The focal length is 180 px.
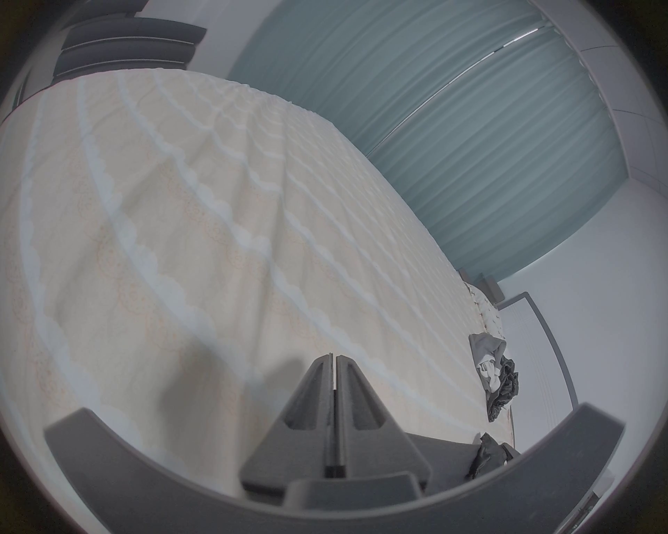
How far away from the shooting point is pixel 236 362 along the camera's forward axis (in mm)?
96

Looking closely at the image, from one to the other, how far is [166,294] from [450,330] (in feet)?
1.84

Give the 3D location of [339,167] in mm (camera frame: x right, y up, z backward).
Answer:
(20, 273, -461)

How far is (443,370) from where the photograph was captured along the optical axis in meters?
0.28

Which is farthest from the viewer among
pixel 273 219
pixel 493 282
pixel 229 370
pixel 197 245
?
pixel 493 282

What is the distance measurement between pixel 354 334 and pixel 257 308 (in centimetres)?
10.3

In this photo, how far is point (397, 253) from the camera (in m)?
0.40

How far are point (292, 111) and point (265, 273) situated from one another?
2.321ft

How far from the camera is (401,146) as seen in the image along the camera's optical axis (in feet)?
3.69

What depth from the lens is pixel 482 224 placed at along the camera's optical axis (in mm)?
1222

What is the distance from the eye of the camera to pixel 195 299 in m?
0.10

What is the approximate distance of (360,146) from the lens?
1202 mm

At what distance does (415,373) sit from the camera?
21.9 centimetres

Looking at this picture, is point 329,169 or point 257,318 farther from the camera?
point 329,169

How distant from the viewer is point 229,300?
0.374 ft

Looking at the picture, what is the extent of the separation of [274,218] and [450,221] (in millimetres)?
1560

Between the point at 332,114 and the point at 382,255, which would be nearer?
the point at 382,255

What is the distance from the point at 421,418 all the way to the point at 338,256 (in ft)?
0.80

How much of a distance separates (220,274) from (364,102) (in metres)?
1.52

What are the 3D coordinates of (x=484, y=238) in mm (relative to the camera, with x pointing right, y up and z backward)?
(1322, 246, -1278)

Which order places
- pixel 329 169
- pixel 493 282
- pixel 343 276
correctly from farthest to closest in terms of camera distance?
1. pixel 493 282
2. pixel 329 169
3. pixel 343 276

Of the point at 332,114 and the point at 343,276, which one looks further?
the point at 332,114

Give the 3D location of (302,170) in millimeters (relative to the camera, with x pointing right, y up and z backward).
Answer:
(-53, 170, -296)
